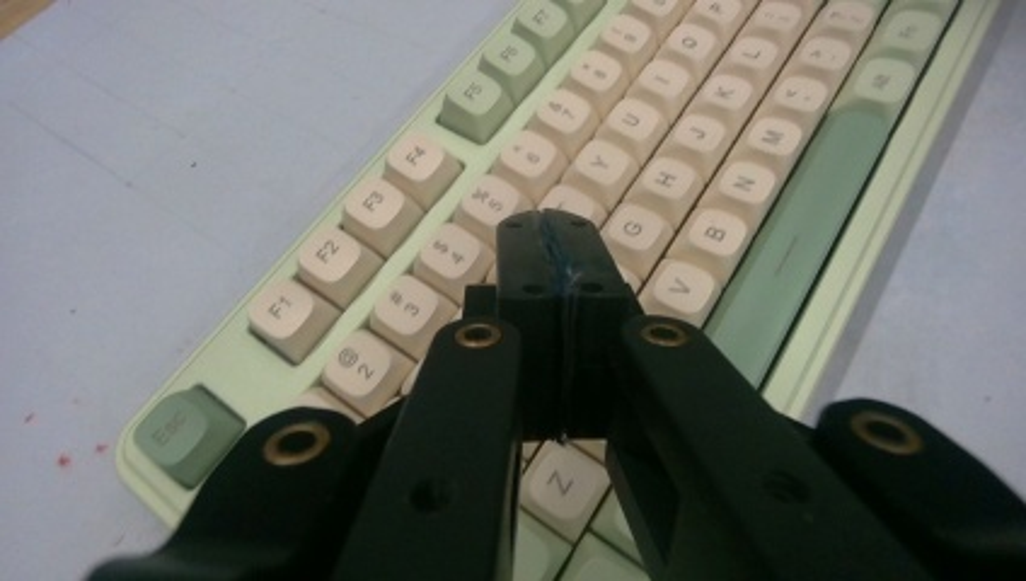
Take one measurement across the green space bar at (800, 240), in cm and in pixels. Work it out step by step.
Actual span ≈ 1.7 cm
Endpoints: (767, 223), (827, 255)
Span in the image = √((827 − 767)² + (255 − 223)²) = 68 px
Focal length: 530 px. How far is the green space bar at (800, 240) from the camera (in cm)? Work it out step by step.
Distance from the camera = focal length × actual span / span in the image = 530 × 1.7 / 68 = 13.2 cm
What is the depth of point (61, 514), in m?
0.159
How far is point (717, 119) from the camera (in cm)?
15.9
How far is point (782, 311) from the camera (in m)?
0.130
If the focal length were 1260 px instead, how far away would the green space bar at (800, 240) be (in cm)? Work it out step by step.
Distance from the camera = focal length × actual span / span in the image = 1260 × 1.7 / 68 = 31.5 cm
